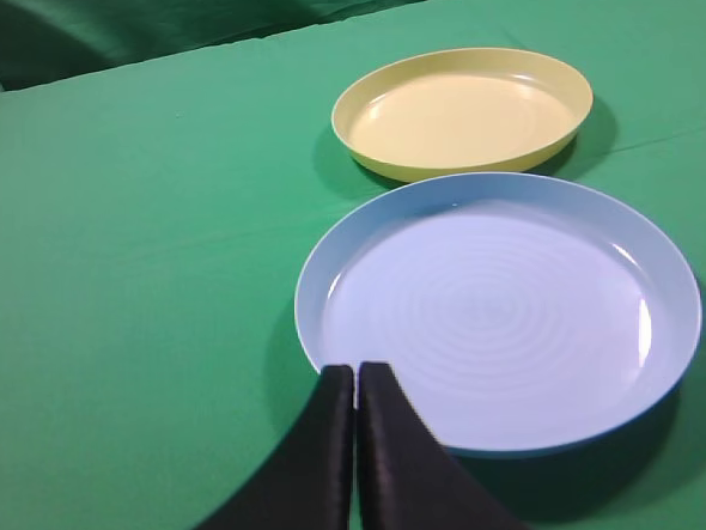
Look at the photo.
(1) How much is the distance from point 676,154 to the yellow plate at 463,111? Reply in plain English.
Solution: 16.1 centimeters or so.
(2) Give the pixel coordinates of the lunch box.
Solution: This photo doesn't show any lunch box.
